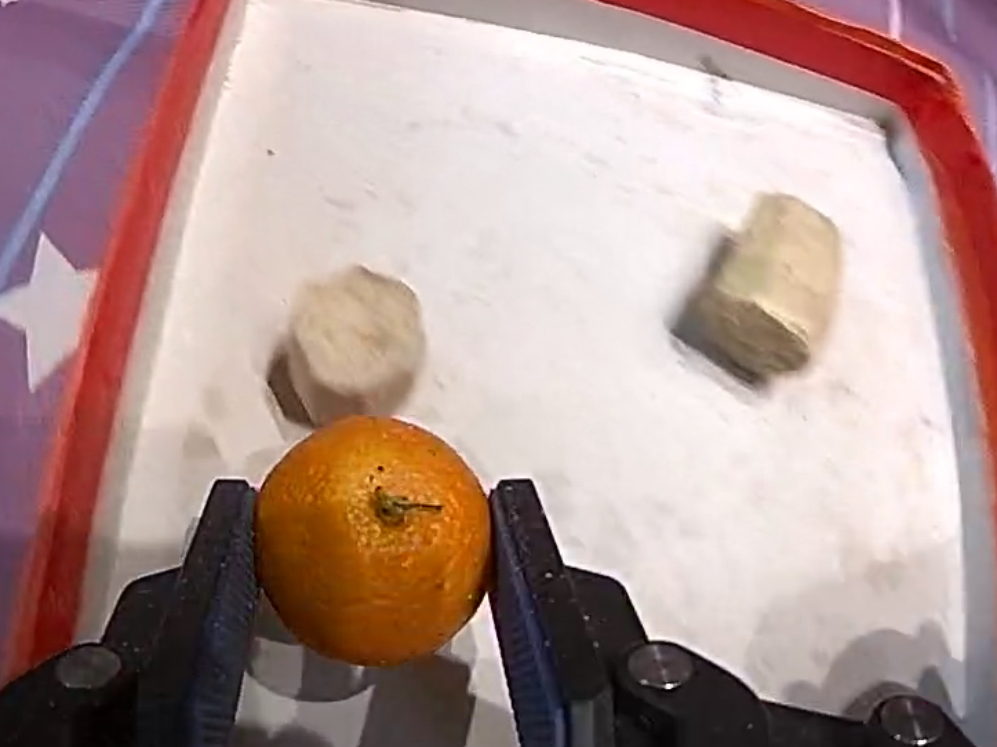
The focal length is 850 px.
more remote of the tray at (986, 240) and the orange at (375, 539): tray
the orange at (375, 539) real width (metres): 0.031
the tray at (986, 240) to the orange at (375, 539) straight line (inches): 7.2
